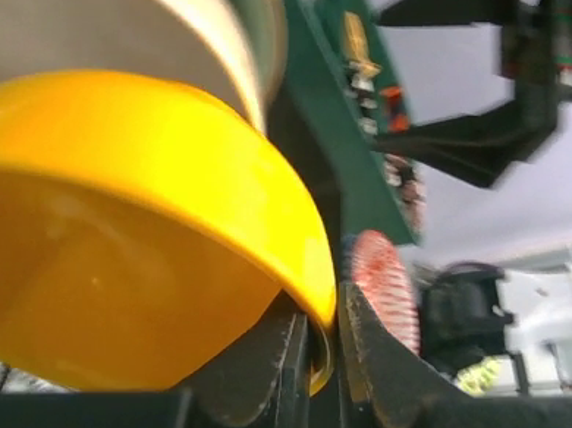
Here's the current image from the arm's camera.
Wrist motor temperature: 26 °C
(1) Please tell me the depth of the yellow bowl at (93, 245) as seen from the camera.
Solution: 17.2 centimeters.
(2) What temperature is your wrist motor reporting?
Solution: 26 °C
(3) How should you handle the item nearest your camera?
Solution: Keep a steady, gentle grip on its rim and move slowly so it doesn't slip or knock into things nearby.
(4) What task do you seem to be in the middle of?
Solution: Gripping or moving a dish
(5) Find the distance between pixel (140, 28) and the camera.
Solution: 14.9 centimeters.
(6) Which has the lower depth value, pixel (157, 337) or pixel (250, 198)?
Solution: Pixel (250, 198).
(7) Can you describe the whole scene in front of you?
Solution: A large, shiny yellow bowl fills the left side of the view, with its rim by the dark gripper fingers and paler rounded items behind it. A dark green surface holding small items runs across the top, near some black mechanical-looking parts. The tilted background is blurry, with a pale grey area, a red-and-white patterned object and assorted clutter at the lower right.
(8) Could you work out the distance between the yellow bowl at (93, 245) and pixel (506, 15)?
Solution: 28.1 centimeters.
